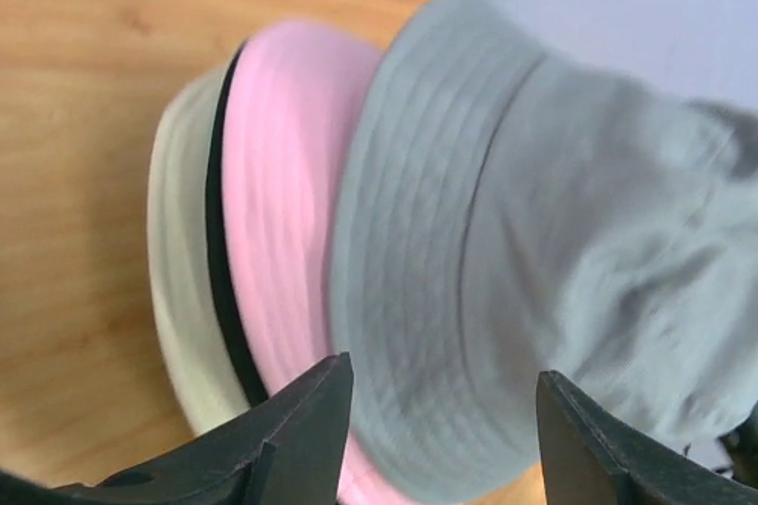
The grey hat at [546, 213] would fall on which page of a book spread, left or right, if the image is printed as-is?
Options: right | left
right
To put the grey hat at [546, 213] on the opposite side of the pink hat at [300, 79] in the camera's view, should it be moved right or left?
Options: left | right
left
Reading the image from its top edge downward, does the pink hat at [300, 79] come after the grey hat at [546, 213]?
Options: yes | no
no
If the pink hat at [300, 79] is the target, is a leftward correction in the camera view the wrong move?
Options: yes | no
no
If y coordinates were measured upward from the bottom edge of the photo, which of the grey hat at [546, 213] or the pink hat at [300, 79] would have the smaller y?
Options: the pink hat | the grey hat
the grey hat
